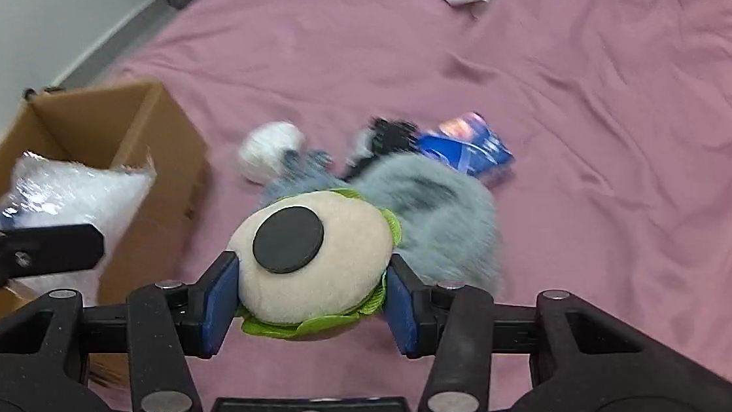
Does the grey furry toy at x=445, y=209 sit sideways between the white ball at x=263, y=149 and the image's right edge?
Yes
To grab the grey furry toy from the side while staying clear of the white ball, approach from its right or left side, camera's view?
Right
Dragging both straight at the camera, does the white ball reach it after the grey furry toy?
Yes
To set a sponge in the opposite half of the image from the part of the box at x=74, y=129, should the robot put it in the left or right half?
Right
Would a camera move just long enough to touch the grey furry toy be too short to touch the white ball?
Yes
